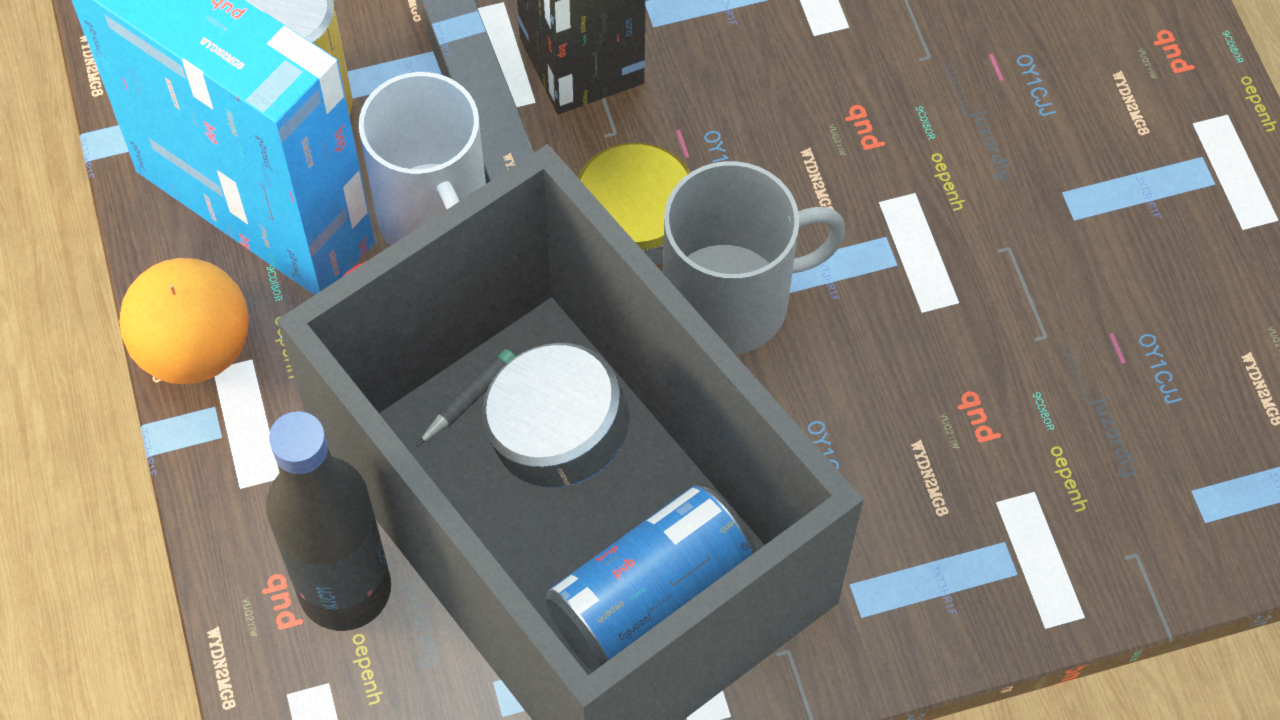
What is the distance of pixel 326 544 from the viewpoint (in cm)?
128.1

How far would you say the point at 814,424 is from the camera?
1.47 metres

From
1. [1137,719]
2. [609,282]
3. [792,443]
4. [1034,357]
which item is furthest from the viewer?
[1137,719]

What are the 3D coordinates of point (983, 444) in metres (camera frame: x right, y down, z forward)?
(0.227, 0.056, 1.467)

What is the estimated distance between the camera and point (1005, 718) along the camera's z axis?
233.8 cm

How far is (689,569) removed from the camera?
1.36 metres

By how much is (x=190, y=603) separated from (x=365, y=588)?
5.13 inches

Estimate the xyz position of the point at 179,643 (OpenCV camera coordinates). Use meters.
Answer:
(-0.491, 0.302, 2.369)

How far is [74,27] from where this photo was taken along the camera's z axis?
1.61 meters

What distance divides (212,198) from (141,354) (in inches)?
4.94

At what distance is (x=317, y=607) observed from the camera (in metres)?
1.37

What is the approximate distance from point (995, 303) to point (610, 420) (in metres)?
0.34

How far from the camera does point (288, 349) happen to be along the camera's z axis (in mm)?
1340

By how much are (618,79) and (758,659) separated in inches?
17.14

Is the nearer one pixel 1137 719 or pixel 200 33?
pixel 200 33

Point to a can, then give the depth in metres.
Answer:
[648, 575], 1.352 metres

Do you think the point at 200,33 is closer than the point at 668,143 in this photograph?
Yes

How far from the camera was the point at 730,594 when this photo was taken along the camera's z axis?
48.77 inches
